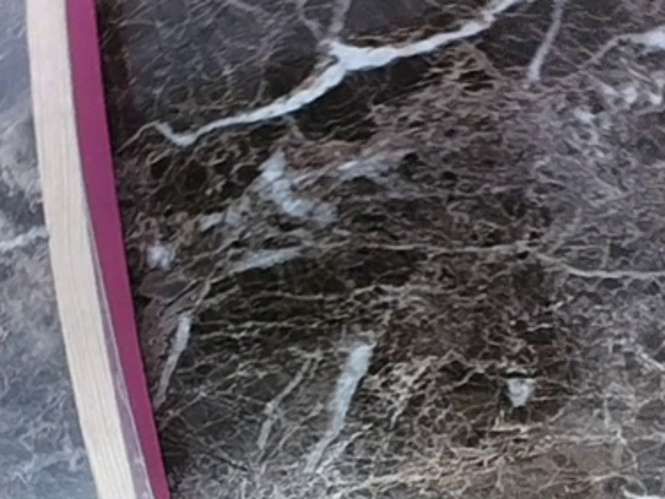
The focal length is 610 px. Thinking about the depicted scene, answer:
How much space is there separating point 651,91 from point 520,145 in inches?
1.69

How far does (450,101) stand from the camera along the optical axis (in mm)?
161

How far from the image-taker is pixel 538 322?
158 mm

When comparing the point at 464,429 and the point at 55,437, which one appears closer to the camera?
the point at 464,429

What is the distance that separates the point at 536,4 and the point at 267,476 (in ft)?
0.517

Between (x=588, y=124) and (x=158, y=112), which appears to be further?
(x=158, y=112)

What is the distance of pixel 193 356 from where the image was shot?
17.5 centimetres

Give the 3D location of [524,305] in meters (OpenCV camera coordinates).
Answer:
(0.052, 0.015, 0.159)

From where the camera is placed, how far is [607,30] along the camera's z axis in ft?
0.503

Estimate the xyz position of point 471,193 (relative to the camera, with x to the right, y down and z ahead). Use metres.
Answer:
(0.038, -0.015, 0.161)

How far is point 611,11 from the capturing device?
0.153 metres

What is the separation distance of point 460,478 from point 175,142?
12.9cm

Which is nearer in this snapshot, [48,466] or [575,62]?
[575,62]

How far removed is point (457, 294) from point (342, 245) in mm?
34

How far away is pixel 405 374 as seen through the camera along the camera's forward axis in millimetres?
164

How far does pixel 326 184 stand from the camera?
168 mm

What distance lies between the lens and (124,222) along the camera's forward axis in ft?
0.585

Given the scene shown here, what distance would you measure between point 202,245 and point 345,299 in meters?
0.045

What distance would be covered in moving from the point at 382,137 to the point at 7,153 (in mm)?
127

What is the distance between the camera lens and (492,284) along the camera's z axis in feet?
0.526

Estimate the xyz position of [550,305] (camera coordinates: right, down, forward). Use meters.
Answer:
(0.060, 0.015, 0.158)
